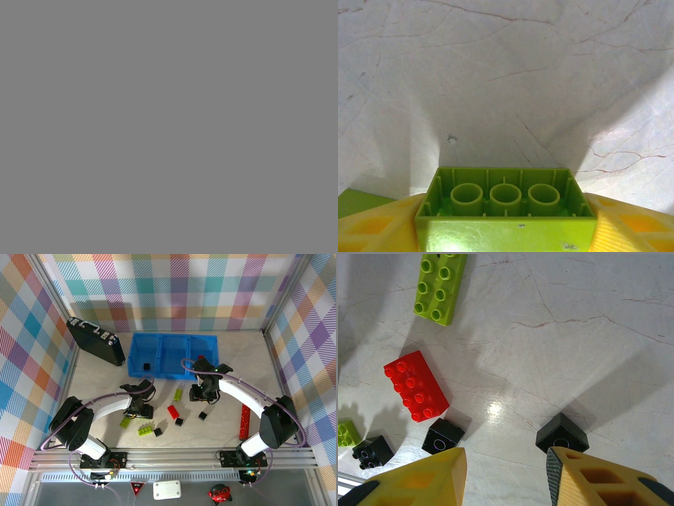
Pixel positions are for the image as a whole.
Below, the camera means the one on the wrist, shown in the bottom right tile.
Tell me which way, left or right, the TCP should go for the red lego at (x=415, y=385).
Should be left.
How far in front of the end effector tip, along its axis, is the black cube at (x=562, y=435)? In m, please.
0.065 meters forward.
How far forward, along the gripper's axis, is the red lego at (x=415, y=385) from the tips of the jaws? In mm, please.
97 millimeters forward.
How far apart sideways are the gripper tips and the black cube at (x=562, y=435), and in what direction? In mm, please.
Should be 47 millimeters right.
